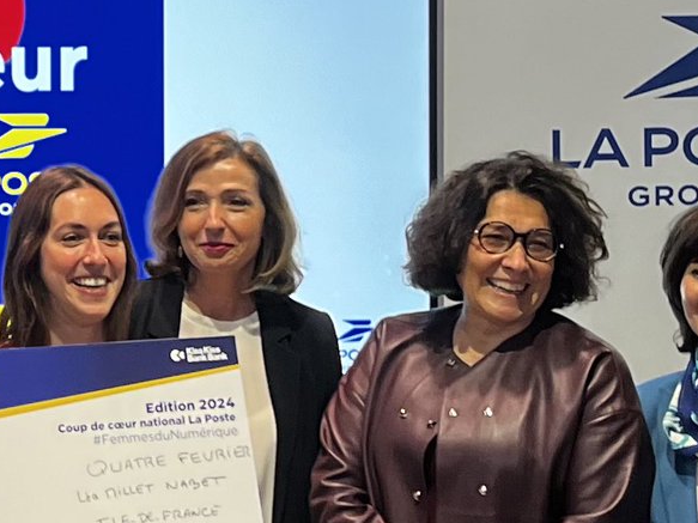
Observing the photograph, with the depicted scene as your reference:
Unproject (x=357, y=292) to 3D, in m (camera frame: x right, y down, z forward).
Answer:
(0.02, 0.08, 3.92)

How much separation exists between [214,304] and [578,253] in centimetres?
71

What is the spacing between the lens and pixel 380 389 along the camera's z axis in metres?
2.73

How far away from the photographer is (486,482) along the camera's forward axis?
2.60m

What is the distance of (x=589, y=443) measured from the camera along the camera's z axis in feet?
8.60

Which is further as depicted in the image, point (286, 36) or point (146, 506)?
point (286, 36)

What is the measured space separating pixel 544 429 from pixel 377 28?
5.22 feet

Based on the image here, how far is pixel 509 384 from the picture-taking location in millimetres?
2673

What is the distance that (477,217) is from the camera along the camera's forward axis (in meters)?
2.71

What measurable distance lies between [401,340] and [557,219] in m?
0.36

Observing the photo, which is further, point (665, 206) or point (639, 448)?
point (665, 206)

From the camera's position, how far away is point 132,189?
12.6 feet

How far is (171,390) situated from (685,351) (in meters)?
0.95

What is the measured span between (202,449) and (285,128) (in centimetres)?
141

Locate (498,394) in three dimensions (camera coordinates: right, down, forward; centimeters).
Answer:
(27, 24, 266)

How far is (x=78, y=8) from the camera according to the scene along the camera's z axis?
12.5 ft

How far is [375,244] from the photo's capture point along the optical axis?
392 cm

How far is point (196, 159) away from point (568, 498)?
93 centimetres

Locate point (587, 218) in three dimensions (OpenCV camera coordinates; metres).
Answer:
(0.43, -0.08, 2.74)

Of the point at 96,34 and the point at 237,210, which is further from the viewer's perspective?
the point at 96,34

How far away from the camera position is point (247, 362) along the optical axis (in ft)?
9.38
